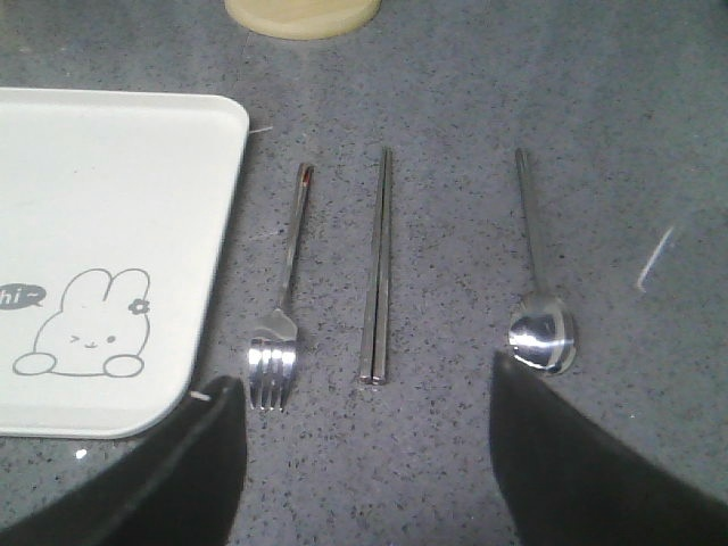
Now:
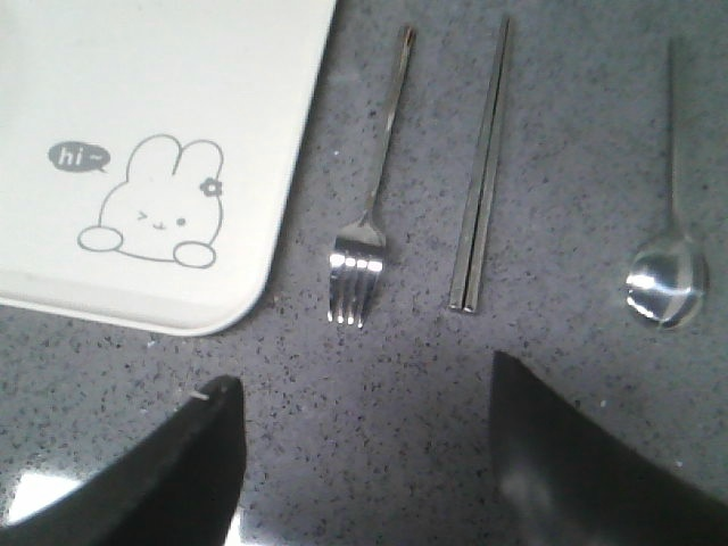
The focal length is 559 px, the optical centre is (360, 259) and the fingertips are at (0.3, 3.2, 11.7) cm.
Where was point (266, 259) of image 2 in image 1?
[190, 361]
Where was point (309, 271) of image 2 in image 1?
[232, 366]
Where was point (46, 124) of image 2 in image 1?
out of view
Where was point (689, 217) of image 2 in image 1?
[553, 281]
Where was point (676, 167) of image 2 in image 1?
[535, 244]
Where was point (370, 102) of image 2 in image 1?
[278, 223]
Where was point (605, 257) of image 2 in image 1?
[489, 321]
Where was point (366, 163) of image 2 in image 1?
[278, 270]
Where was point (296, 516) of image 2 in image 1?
out of view
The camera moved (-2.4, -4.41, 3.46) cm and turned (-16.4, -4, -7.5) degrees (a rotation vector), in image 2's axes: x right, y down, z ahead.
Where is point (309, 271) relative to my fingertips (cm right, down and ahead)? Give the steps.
Same point in image 1: (232, 366)
Lens distortion: small
With the camera's turn undone = (232, 366) rotated by (16.4, 4, 7.5) degrees = (271, 190)
Parallax in y = 190 − 271 = -81 px
Pixels from centre = 190 − 259 = -69 px
Depth = (focal length × move down − pixels from centre × move ahead) ÷ parallax = (559 × (-4.41) − (-69) × 3.46) ÷ (-81) = (-2465.19 − (-238.74)) ÷ (-81) = -2226.45 ÷ (-81) = 27.5 cm
Right of the camera = (x − centre x) × depth ÷ focal length = (309 − 360) × 27.5 ÷ 559 = -2.5 cm
Down from the camera = (y − centre y) × depth ÷ focal length = (271 − 259) × 27.5 ÷ 559 = 0.6 cm
From the fingertips = (right, down, depth) − fingertips = (-2.5, 0.6, 27.5) − (0.3, 3.2, 11.7) = (-2.8, -2.6, 15.8) cm
Is that point where the fingertips would close? no
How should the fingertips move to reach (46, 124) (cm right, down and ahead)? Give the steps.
Same point in image 1: out of view, so can't triangulate
Depth ≈ 29.7 cm
Right of the camera ≈ -16.5 cm
Down from the camera ≈ -7.1 cm
From the fingertips = (right, down, depth) − fingertips = (-16.5, -7.1, 29.7) − (0.3, 3.2, 11.7) = (-16.8, -10.3, 18.0) cm
Is that point where the fingertips would close? no
